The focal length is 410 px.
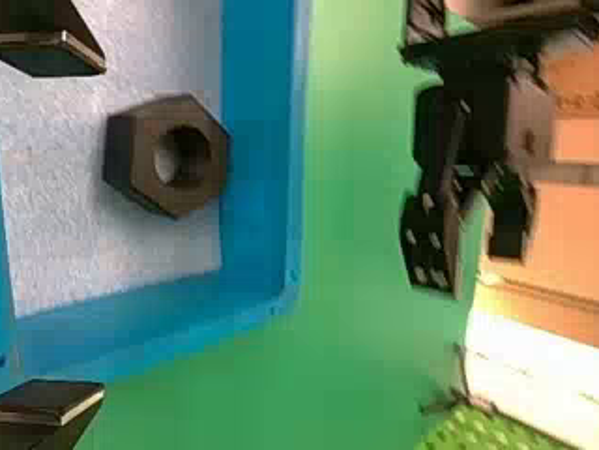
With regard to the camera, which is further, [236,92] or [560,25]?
[236,92]

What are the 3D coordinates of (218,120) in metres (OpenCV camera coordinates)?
(-0.077, -0.099, 0.386)

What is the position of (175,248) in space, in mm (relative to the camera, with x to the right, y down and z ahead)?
(-116, 22, 378)

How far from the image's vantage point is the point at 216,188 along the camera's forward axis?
14.51 inches

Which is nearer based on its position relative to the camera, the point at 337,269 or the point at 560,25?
the point at 560,25

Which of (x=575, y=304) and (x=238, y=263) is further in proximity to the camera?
(x=575, y=304)

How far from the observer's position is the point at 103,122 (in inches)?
12.40

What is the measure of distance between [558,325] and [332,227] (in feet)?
6.35

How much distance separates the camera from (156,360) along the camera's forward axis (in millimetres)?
283

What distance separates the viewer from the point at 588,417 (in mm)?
1172

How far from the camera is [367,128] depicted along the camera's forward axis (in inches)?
22.35

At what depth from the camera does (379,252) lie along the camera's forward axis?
0.64m

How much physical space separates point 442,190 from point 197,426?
393mm

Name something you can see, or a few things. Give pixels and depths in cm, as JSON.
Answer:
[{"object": "bin", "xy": [257, 141], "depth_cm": 35.9}, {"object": "nut", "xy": [171, 158], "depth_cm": 36.2}]

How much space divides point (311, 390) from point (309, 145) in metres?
0.35

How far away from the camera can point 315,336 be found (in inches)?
22.32

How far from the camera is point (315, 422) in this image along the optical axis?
0.60m

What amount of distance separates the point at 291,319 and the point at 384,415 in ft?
1.20
